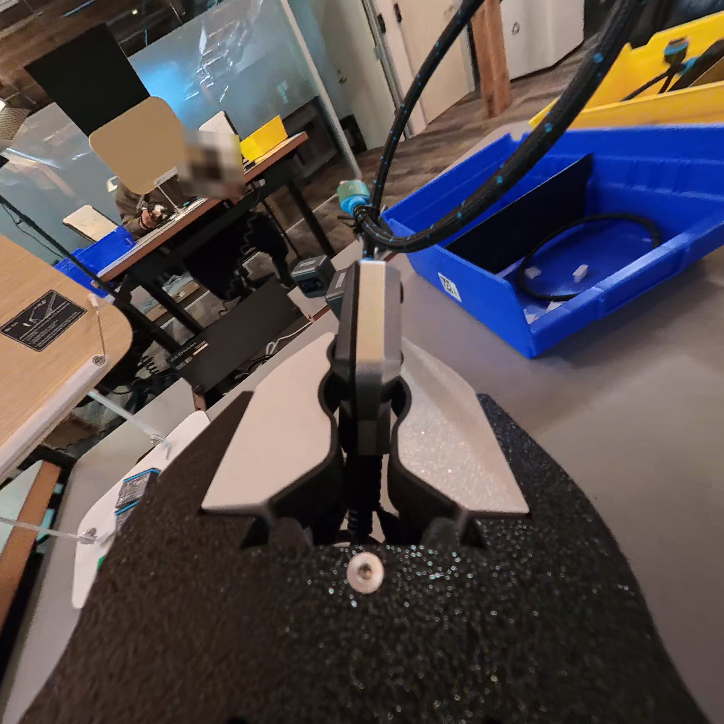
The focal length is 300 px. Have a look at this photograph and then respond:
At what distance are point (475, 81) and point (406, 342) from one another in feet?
19.53

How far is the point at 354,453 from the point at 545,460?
2.25 inches

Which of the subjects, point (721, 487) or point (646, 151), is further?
point (646, 151)

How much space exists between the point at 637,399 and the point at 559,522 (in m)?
0.24

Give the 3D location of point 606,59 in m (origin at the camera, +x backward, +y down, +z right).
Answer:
(-0.072, -0.072, 0.058)

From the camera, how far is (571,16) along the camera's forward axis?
3.11m

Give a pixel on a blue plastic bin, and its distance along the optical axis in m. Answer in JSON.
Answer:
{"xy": [568, 333], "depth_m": 0.267}

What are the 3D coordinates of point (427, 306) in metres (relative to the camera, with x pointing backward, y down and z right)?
(-0.420, -0.076, 0.091)

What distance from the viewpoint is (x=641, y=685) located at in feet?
0.13

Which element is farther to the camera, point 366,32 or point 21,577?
point 366,32

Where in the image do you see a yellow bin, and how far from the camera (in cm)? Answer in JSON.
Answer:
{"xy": [646, 106], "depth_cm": 31.9}

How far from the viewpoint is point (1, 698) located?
311 millimetres

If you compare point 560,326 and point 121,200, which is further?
point 121,200

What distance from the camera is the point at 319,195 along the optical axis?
420.8 centimetres

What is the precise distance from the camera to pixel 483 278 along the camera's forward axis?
258mm

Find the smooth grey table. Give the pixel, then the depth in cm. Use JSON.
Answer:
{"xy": [587, 450], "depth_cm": 22.4}

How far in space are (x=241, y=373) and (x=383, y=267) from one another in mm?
569

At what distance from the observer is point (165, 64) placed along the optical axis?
2717mm

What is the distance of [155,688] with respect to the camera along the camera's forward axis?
38mm

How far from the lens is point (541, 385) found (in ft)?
0.90
